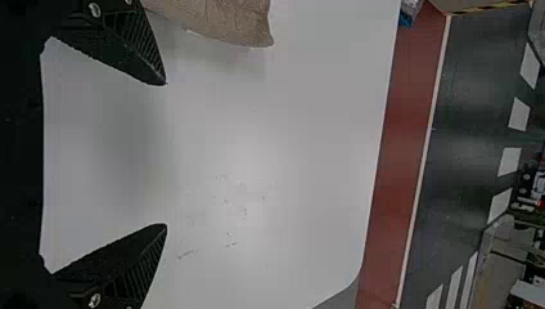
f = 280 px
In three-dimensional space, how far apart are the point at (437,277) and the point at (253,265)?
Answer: 4314 millimetres
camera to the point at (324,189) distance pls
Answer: 376 millimetres
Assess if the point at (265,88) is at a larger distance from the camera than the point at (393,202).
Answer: No
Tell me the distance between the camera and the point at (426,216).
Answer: 3018 millimetres
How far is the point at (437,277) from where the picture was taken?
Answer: 3704 millimetres
